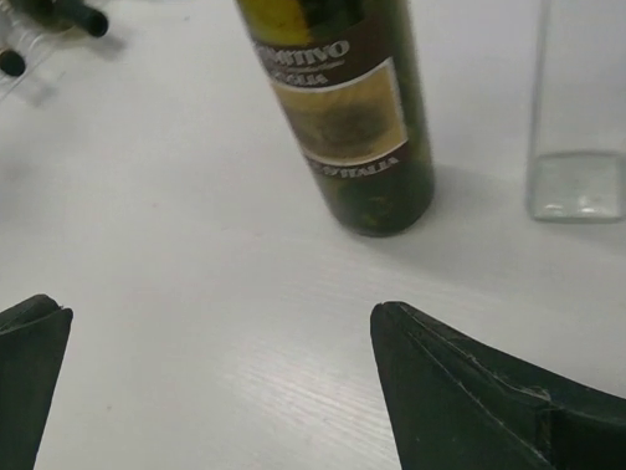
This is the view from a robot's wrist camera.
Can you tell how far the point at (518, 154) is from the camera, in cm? I'd estimate 37.4 centimeters.
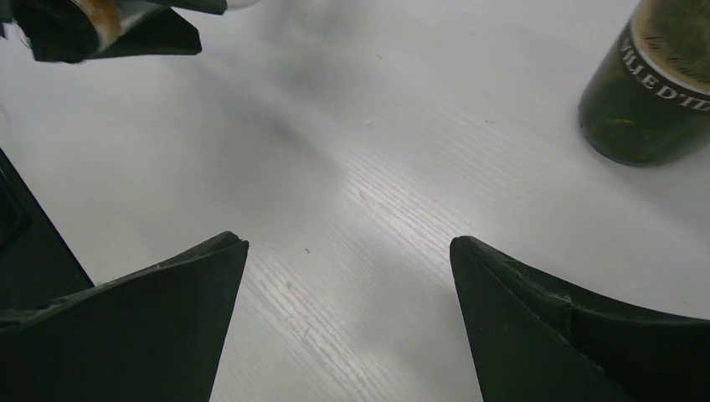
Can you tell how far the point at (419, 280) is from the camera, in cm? I'd estimate 24.2 centimeters.
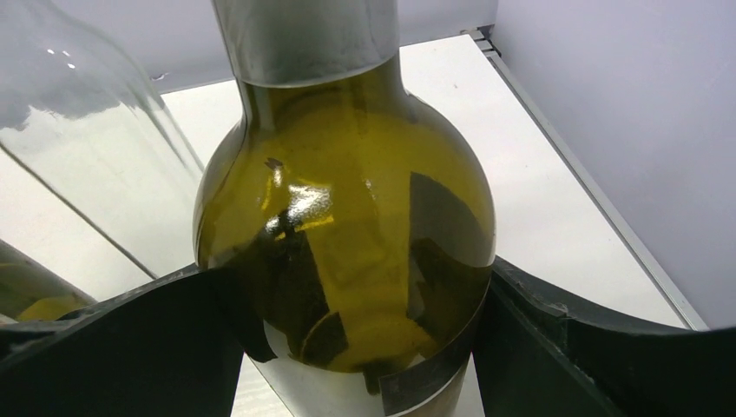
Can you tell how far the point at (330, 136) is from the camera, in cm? I'd estimate 7.6 centimeters.
